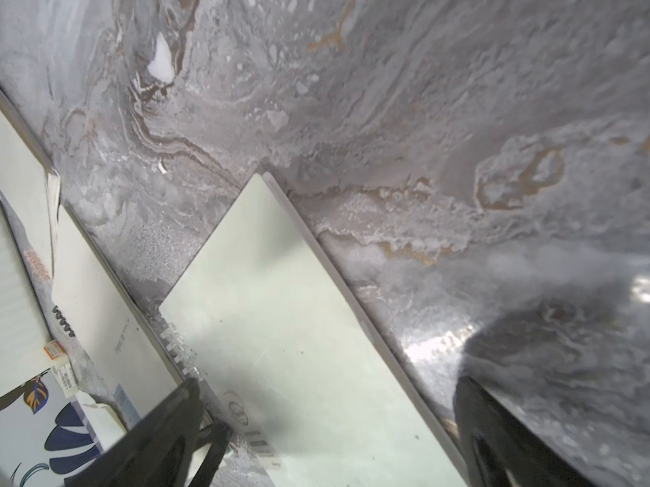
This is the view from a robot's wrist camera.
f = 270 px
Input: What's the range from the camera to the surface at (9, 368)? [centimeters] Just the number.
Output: 48.5
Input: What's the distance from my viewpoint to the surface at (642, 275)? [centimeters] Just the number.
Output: 6.6
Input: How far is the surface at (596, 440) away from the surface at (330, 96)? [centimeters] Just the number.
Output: 13.2
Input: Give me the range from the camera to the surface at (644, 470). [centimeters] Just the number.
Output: 7.8
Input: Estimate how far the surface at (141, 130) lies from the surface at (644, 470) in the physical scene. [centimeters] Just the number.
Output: 24.9
